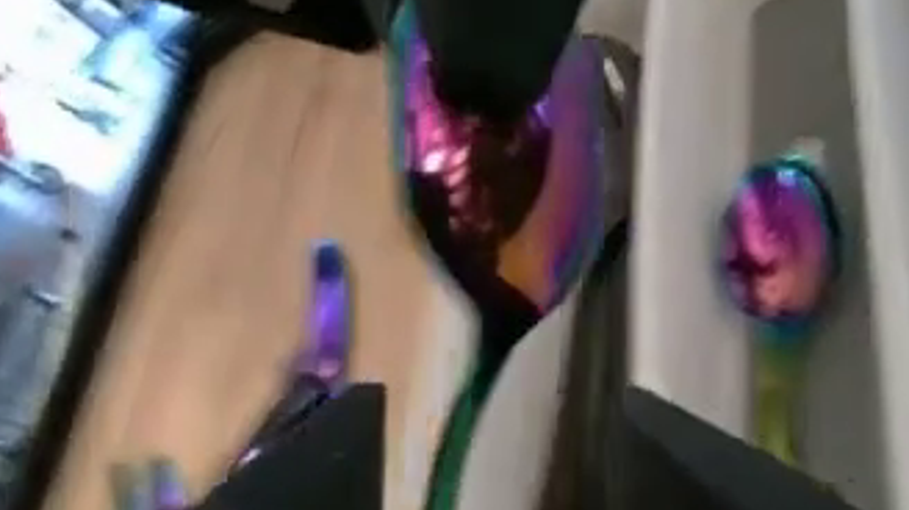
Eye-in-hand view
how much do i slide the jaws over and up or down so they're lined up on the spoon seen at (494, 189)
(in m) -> left by 0.00 m, up by 0.03 m
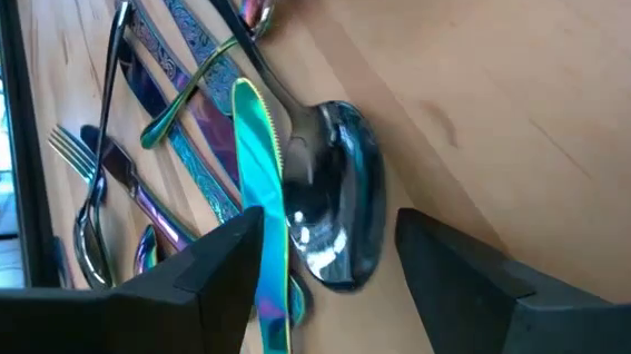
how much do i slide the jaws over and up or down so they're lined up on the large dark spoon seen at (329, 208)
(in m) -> left by 0.00 m, up by 0.01 m
